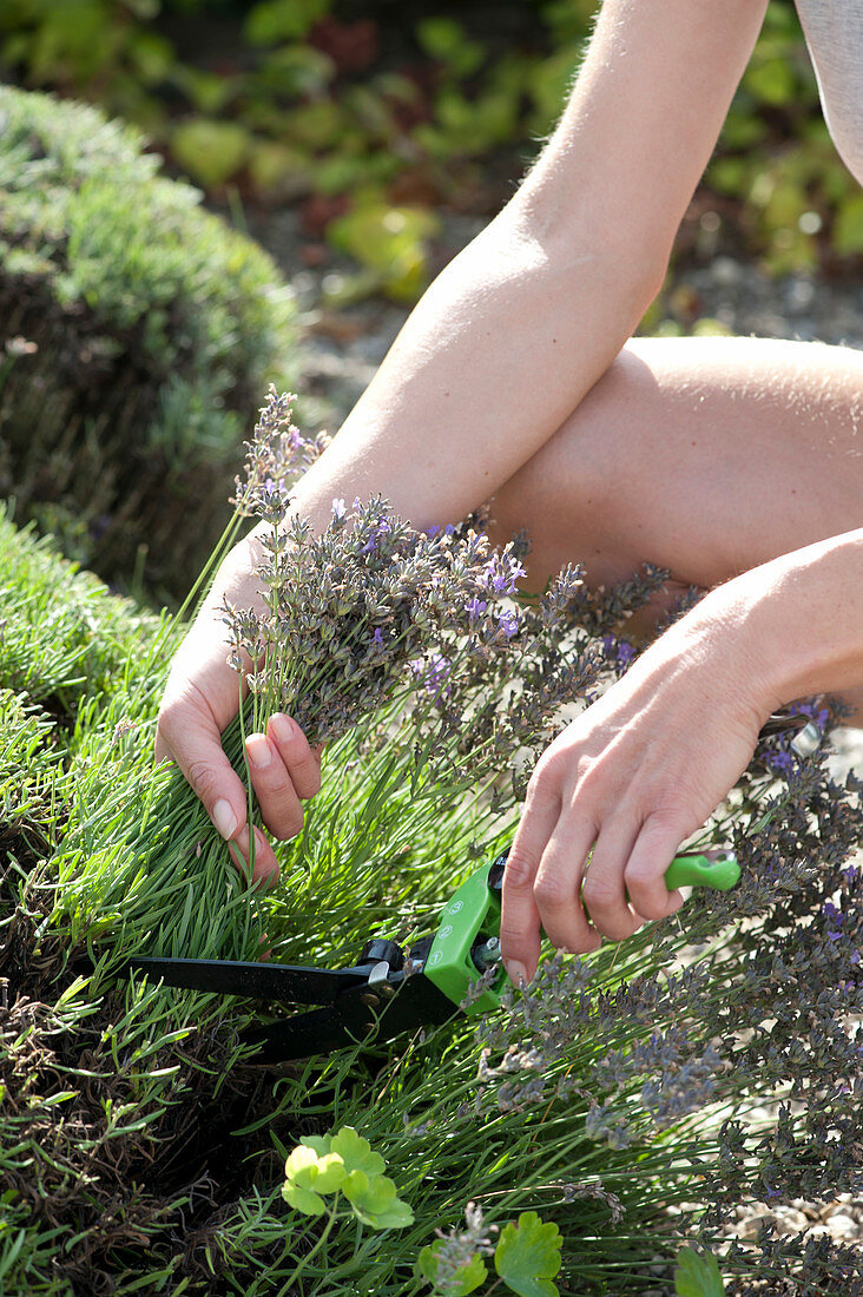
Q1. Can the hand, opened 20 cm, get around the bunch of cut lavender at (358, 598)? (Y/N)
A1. Y

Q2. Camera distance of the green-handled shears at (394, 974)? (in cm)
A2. 71.4 cm

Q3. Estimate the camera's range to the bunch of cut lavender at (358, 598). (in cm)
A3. 72.9 cm

